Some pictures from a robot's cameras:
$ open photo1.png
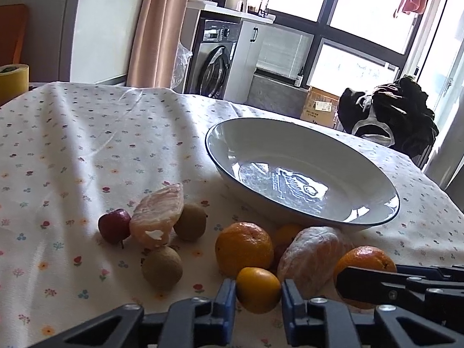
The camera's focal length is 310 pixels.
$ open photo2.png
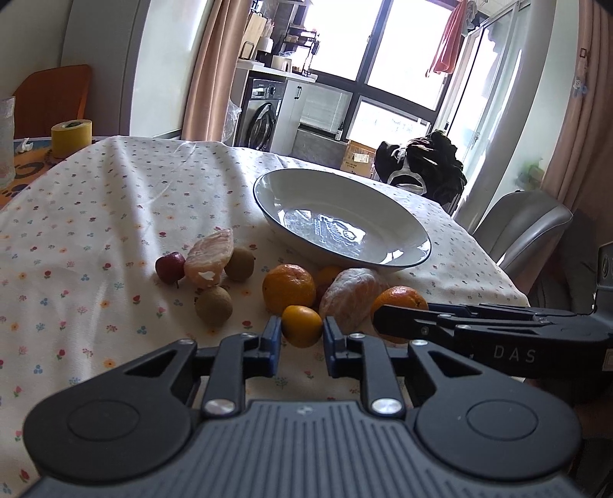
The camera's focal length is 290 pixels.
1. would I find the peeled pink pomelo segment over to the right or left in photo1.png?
left
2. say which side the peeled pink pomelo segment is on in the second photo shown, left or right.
left
